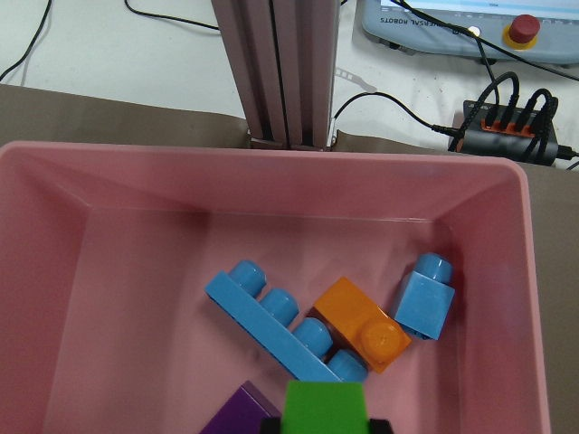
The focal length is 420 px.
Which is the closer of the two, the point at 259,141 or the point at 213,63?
the point at 259,141

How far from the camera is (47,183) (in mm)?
301

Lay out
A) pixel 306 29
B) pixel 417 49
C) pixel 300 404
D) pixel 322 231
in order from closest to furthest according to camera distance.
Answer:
pixel 300 404 → pixel 306 29 → pixel 322 231 → pixel 417 49

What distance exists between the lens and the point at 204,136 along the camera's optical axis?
0.372 metres

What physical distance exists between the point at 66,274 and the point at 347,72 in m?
0.376

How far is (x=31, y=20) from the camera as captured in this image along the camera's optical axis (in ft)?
1.844

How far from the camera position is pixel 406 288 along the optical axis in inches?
11.52

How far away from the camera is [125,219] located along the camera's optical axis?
351mm

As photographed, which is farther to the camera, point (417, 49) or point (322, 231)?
point (417, 49)

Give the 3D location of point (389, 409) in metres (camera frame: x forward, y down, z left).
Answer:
(0.298, 0.138, -0.071)

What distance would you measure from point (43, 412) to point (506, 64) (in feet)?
1.890

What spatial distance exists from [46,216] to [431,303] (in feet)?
0.926

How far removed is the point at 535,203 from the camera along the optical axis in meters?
0.338

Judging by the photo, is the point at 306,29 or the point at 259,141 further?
the point at 259,141

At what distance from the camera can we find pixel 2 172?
265 mm

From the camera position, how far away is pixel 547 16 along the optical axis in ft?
1.561

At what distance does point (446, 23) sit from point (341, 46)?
0.123 meters

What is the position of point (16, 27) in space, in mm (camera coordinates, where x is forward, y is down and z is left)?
(560, -254, 369)

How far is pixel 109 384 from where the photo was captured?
1.026 ft

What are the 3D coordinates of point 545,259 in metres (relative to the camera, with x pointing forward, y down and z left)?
(0.324, 0.034, -0.197)

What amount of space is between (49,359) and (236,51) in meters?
0.262

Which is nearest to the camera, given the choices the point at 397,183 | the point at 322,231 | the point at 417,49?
the point at 397,183

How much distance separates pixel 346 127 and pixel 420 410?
0.309 metres
